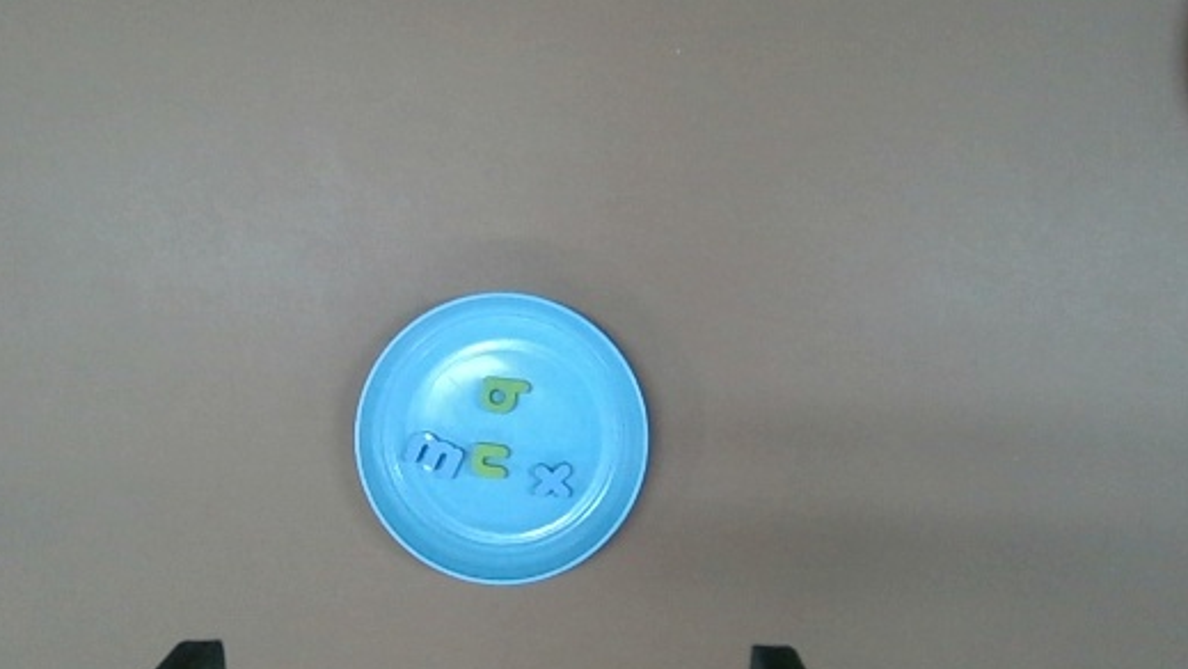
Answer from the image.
**Find the blue plate and give the pixel. Answer 'unknown' if you can't see it.**
(415, 530)

